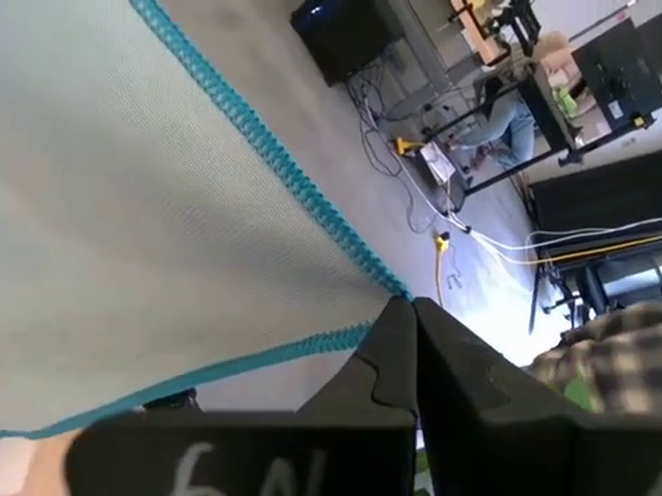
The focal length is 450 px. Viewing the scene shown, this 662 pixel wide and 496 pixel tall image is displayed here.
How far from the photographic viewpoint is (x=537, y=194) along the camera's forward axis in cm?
480.5

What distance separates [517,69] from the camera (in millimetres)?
2938

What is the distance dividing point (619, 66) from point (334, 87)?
1752 millimetres

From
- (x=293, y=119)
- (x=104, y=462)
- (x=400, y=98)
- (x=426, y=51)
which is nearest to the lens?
(x=104, y=462)

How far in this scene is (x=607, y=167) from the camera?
4.511m

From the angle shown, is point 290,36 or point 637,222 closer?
point 290,36

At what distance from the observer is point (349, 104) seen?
114.74 inches

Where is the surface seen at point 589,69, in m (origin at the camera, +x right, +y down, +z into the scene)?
(1.637, -1.130, 2.711)

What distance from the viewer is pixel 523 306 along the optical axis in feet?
12.610

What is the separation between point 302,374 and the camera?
1.734 meters

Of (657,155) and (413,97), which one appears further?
(657,155)

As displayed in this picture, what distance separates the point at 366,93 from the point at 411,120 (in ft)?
1.552

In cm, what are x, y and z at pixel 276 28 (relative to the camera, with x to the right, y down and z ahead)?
(-31.2, -127.7, 260.6)

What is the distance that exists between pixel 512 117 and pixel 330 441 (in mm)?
3575

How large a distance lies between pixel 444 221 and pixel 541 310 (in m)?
1.594

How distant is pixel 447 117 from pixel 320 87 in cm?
117.1

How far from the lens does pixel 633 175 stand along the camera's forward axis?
4.354m

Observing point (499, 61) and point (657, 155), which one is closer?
point (499, 61)

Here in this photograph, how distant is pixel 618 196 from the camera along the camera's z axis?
4.392 meters

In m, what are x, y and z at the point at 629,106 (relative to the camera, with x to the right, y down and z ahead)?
(1.783, -0.844, 2.542)

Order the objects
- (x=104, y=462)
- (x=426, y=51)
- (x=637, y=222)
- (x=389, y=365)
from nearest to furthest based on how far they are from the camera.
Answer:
(x=104, y=462) → (x=389, y=365) → (x=426, y=51) → (x=637, y=222)

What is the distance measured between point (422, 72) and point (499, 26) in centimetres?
59.3

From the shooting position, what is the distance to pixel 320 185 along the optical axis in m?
2.334
